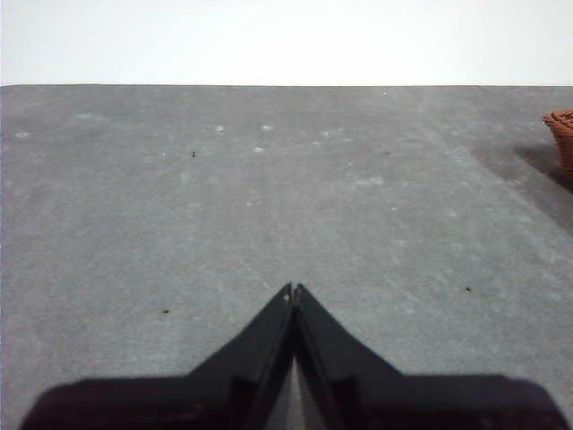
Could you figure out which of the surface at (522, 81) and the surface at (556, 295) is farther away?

The surface at (522, 81).

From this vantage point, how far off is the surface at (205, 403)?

5 cm.

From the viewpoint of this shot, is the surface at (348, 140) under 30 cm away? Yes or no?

No.

